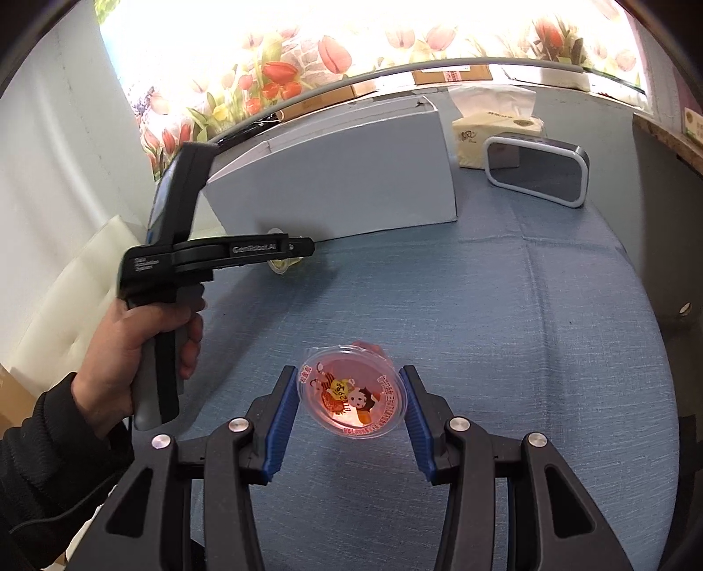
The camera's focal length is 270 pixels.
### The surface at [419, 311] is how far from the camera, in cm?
The distance from the camera to the surface at [419, 311] is 19.8 centimetres.

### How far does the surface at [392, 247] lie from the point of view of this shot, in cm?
The camera sees the surface at [392, 247] at a depth of 26.4 centimetres.

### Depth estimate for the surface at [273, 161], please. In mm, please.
The camera sees the surface at [273, 161] at a depth of 246 millimetres.

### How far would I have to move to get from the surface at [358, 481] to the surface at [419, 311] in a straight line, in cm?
The vector from the surface at [358, 481] to the surface at [419, 311] has a length of 12.7 centimetres.

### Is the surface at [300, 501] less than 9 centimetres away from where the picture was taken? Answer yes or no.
no

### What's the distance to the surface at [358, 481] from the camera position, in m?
The distance from the camera to the surface at [358, 481] is 0.129 metres.

